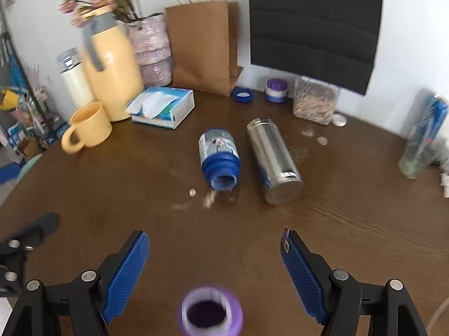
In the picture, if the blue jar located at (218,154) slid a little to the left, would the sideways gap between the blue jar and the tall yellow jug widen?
no
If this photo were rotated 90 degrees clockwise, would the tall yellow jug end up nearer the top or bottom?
top
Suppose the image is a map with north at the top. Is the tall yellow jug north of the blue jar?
yes
